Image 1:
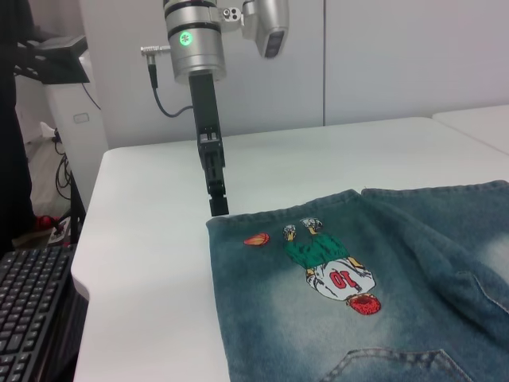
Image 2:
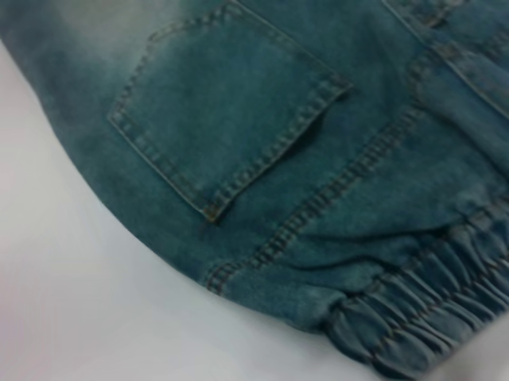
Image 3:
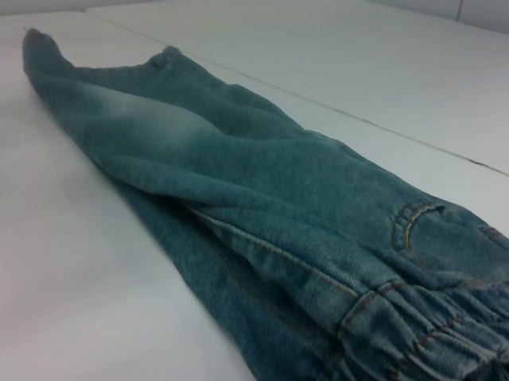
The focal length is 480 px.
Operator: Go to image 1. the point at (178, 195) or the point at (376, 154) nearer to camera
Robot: The point at (178, 195)
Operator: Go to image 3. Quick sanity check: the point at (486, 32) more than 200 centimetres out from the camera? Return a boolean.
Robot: False
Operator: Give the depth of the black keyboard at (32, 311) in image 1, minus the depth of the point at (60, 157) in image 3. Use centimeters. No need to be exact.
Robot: 36 centimetres
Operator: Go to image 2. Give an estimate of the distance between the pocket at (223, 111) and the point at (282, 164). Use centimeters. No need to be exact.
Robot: Approximately 6 centimetres
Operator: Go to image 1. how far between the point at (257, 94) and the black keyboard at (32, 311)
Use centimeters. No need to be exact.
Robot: Approximately 50 centimetres
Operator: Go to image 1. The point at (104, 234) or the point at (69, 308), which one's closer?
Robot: The point at (104, 234)
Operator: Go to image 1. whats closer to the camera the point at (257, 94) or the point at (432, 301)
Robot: The point at (432, 301)
